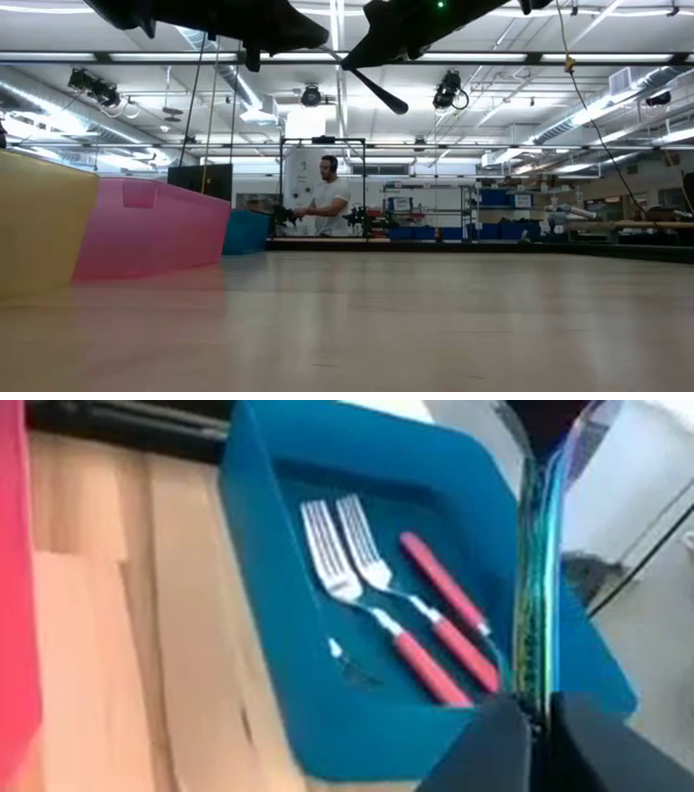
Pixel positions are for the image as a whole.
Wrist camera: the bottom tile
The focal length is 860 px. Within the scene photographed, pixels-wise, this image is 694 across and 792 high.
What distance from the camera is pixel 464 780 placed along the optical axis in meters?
0.078

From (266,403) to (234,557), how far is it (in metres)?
0.104

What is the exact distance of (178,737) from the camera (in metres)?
0.401

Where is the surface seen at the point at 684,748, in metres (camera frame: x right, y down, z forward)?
(0.834, 0.377, 2.027)

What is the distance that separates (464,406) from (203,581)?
256.3 cm

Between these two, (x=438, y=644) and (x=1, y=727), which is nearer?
(x=1, y=727)

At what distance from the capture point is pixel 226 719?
0.420m

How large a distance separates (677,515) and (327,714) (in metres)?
2.097

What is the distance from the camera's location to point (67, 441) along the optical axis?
1.706ft

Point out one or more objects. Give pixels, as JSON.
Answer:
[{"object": "blue-handled fork", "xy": [536, 603]}]

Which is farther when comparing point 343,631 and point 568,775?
point 343,631

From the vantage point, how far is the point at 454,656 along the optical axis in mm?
515

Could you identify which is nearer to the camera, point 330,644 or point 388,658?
point 330,644

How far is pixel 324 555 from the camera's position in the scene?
52.9 centimetres

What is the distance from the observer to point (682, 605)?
2.574 m

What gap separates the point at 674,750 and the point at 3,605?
1895 mm

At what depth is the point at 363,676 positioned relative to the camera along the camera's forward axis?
1.563 ft

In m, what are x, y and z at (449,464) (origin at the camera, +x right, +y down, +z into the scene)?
(0.075, -0.095, 0.616)
